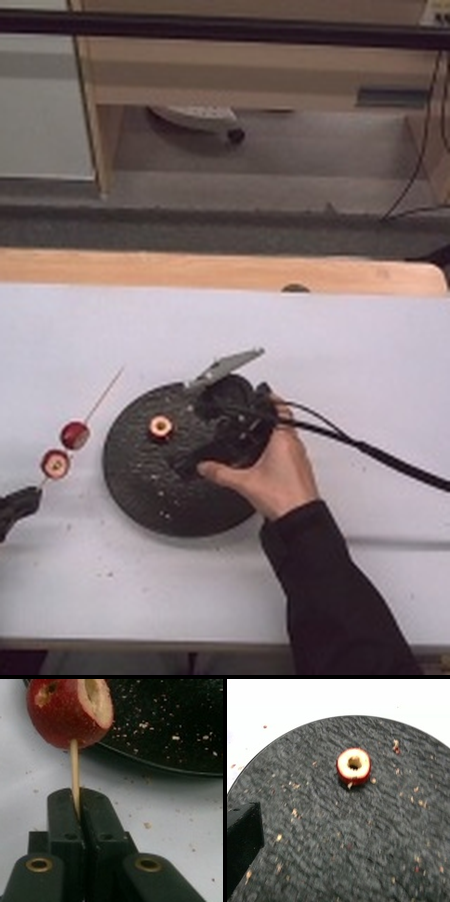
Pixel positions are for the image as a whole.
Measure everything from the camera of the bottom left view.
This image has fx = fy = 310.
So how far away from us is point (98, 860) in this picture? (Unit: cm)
7.6 centimeters.
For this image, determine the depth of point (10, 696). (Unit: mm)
224 millimeters.
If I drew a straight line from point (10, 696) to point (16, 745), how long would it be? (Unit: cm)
5.4 centimeters.
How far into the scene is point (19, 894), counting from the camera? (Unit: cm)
5.9 centimeters.
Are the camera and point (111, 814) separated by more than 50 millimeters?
Yes.
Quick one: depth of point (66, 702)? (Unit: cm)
8.6 centimeters.
